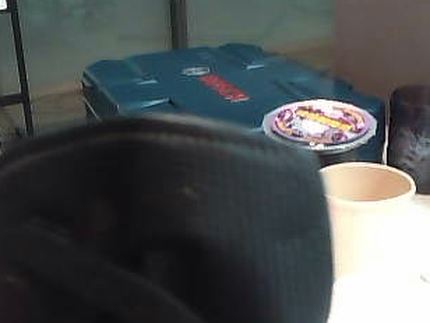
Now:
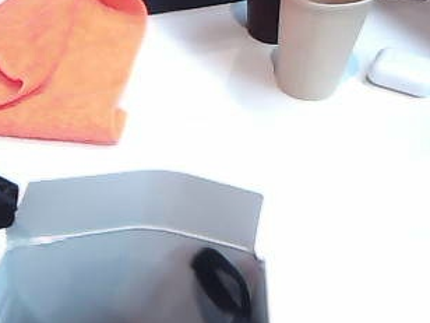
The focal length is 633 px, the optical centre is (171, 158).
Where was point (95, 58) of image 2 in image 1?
hidden
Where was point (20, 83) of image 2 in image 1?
hidden
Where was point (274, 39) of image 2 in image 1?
hidden
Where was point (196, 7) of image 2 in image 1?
hidden
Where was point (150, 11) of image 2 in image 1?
hidden
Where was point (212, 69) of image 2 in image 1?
hidden
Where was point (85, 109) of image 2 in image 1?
out of view
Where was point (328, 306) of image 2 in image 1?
out of view
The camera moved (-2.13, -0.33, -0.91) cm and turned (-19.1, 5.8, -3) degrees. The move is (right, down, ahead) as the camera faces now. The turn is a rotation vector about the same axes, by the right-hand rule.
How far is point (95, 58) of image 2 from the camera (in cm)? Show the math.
Same point in image 1: hidden, so can't triangulate
Depth ≈ 55.1 cm
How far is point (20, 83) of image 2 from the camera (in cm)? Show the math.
Same point in image 1: hidden, so can't triangulate
Depth ≈ 50.0 cm
